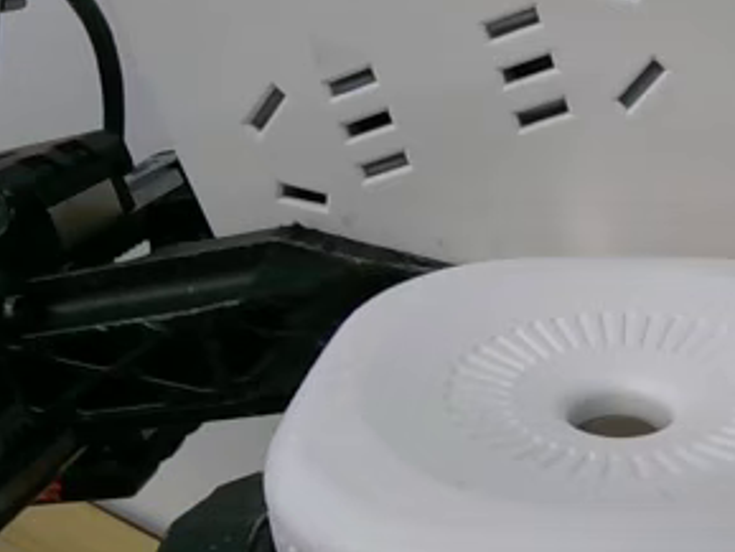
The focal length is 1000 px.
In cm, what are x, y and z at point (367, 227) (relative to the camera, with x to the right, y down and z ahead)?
(0.0, -0.7, 15.2)

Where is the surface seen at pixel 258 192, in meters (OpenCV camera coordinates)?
(-0.016, -0.012, 0.157)

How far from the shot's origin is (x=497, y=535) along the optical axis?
64mm

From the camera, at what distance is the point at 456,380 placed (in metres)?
0.089

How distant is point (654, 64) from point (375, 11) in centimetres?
3.9

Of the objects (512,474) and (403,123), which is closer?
(512,474)

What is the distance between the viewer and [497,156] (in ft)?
0.465

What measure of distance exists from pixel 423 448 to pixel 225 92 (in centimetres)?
9.0

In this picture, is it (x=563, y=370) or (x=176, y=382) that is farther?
(x=176, y=382)

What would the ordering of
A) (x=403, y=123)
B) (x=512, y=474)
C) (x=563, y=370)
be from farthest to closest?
(x=403, y=123) > (x=563, y=370) > (x=512, y=474)

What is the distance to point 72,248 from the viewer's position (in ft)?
0.606

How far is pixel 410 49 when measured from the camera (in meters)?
0.141

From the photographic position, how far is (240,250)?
15.2 cm

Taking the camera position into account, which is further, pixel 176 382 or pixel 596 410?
pixel 176 382

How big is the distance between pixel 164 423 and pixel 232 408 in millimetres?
16

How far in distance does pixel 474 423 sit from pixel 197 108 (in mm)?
89

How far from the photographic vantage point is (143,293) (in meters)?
0.159

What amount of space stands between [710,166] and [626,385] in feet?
0.181

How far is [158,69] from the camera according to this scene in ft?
0.506

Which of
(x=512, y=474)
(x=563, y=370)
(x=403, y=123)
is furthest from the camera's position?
(x=403, y=123)

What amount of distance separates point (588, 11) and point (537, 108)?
0.048ft

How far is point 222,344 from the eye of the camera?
0.515 ft

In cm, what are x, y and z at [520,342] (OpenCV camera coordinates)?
(1.5, 0.7, 9.7)
